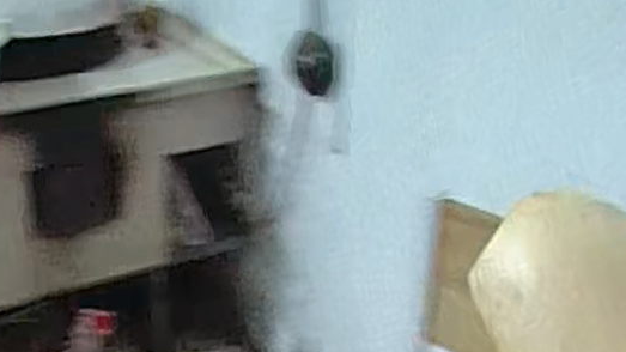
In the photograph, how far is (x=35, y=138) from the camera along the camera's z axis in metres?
1.573

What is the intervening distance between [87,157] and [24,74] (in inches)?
8.65

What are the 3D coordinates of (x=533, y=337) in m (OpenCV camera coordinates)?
(0.057, 0.042, 0.228)

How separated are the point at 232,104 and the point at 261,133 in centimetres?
9.4

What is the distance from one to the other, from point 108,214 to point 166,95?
0.311 meters

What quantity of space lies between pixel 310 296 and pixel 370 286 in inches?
6.56

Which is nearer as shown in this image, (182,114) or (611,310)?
(611,310)

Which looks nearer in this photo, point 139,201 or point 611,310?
point 611,310

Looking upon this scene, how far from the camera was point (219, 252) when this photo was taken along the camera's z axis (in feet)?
6.493

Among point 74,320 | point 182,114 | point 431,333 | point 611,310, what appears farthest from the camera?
point 74,320

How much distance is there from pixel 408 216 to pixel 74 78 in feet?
2.423

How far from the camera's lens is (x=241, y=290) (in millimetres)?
2059

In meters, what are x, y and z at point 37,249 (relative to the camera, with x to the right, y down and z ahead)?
(-0.639, 0.173, 1.846)

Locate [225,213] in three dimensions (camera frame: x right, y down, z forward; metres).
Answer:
(-0.207, 0.088, 1.922)

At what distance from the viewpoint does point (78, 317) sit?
2.073 meters

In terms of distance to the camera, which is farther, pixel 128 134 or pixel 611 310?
pixel 128 134

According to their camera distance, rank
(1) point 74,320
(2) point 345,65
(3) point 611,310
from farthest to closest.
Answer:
(1) point 74,320
(2) point 345,65
(3) point 611,310

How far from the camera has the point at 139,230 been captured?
5.890ft

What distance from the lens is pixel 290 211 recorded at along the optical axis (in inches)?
73.44

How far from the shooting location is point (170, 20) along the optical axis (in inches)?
73.15

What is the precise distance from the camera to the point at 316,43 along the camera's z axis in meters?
1.504

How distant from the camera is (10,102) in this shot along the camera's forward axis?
1.531 m

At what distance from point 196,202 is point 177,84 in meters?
0.348
